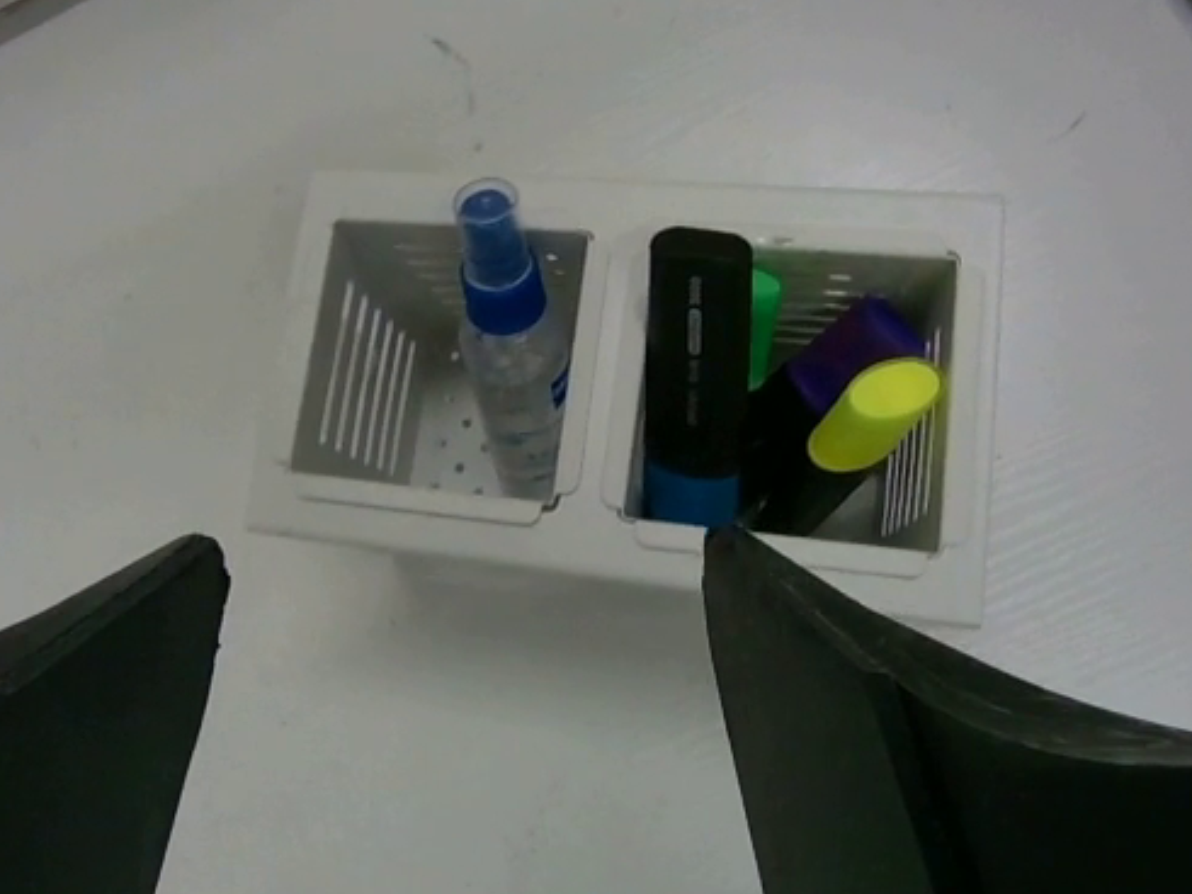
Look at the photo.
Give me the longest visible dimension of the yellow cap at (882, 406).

About 1.5 inches

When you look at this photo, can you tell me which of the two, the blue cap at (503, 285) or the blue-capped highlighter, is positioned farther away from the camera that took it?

The blue cap

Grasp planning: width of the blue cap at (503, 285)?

About 0.7 inches

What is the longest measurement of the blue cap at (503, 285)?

About 1.7 inches

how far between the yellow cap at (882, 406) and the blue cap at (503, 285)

About 4.0 inches

